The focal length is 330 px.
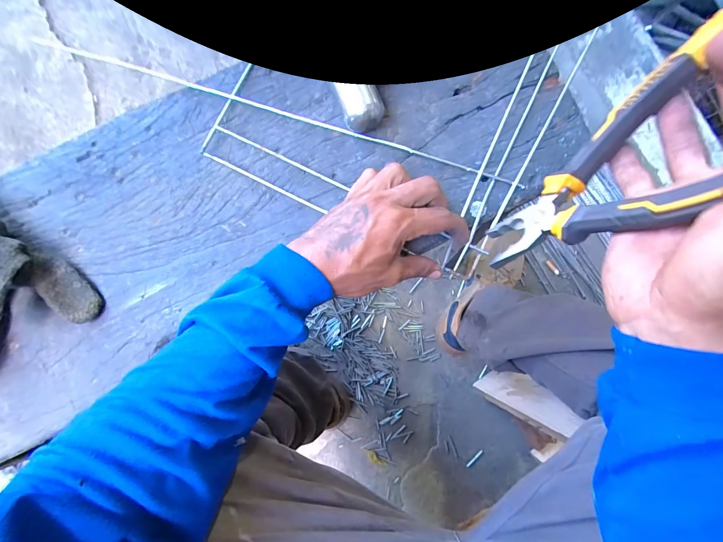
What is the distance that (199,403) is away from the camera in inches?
7.96

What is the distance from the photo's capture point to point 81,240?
31.2 cm

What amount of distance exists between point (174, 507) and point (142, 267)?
0.686 ft

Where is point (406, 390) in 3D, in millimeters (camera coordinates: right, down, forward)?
(96, 257, 705)

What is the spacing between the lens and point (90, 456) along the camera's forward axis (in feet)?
0.575

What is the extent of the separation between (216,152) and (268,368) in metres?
0.212

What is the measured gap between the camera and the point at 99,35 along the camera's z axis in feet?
2.399

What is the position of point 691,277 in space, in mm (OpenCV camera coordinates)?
(148, 3, 147)

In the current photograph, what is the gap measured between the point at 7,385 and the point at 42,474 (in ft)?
0.673

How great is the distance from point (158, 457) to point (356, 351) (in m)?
0.533

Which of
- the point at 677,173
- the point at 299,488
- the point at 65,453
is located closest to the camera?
the point at 65,453

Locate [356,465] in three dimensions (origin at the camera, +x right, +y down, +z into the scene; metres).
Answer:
(-0.011, 0.415, 0.699)

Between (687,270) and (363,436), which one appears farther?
(363,436)

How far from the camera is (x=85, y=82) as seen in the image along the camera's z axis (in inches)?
28.33

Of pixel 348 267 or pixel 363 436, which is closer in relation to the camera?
pixel 348 267

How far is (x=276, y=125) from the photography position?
319 millimetres

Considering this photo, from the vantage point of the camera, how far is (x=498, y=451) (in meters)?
0.697

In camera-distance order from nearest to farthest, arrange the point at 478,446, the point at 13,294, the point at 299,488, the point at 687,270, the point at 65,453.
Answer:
the point at 687,270 → the point at 65,453 → the point at 299,488 → the point at 13,294 → the point at 478,446

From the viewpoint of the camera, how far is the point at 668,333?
0.162m

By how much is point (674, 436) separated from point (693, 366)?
35 mm

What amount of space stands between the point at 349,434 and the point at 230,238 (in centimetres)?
55.2

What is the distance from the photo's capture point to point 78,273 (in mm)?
303

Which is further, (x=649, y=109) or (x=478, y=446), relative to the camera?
(x=478, y=446)
